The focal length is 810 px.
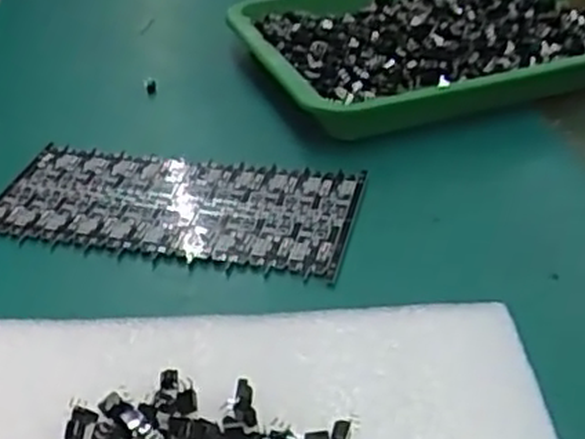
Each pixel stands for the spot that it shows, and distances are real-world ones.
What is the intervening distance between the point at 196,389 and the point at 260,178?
143mm

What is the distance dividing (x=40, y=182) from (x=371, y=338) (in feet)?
0.620

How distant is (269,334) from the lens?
273 mm

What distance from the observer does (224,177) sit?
14.75 inches

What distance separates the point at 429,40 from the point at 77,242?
0.238 meters

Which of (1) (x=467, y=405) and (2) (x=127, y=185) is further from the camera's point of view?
(2) (x=127, y=185)

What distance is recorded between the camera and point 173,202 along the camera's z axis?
0.360 metres

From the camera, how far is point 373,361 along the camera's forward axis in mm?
263

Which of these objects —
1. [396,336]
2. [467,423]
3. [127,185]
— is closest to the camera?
[467,423]

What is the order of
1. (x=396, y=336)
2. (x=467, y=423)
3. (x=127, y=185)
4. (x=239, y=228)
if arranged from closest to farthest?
1. (x=467, y=423)
2. (x=396, y=336)
3. (x=239, y=228)
4. (x=127, y=185)

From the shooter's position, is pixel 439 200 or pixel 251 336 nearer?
pixel 251 336

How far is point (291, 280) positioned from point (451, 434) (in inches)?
3.81

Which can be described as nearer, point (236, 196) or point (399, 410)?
point (399, 410)

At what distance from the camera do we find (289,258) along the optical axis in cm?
32.2

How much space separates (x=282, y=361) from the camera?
0.854 feet

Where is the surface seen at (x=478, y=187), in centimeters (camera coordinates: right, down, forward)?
(7.9, -1.4, 36.1)

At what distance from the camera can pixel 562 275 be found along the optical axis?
0.315 meters

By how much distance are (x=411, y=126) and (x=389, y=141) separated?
13mm

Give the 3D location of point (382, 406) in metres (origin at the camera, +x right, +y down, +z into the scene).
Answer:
(0.027, 0.056, 0.246)

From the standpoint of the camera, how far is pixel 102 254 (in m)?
0.332

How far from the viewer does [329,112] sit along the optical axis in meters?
0.390

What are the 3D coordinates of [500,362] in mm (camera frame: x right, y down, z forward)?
(63, 44, 258)
